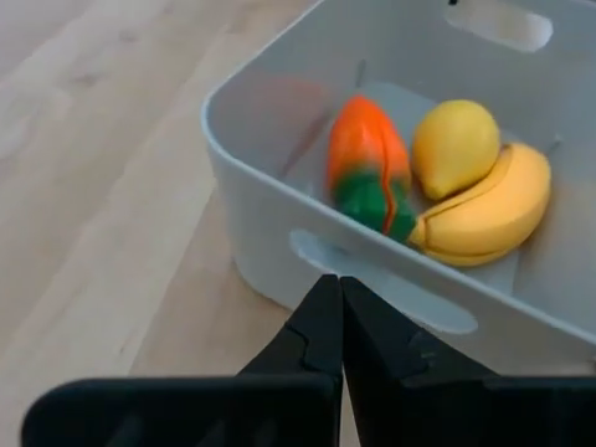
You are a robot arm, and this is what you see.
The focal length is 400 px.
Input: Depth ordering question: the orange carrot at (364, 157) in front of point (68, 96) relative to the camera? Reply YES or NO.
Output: YES
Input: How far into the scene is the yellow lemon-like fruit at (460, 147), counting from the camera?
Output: 19.0 centimeters
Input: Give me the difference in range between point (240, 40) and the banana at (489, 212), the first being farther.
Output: 10.2 centimeters
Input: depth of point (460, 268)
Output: 18.7 centimeters
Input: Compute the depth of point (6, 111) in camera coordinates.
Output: 21.8 centimeters
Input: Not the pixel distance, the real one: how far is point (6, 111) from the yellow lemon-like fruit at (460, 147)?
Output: 23.7 centimeters
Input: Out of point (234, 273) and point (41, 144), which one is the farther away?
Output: point (41, 144)
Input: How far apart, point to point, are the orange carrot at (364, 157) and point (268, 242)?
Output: 6.6 centimeters
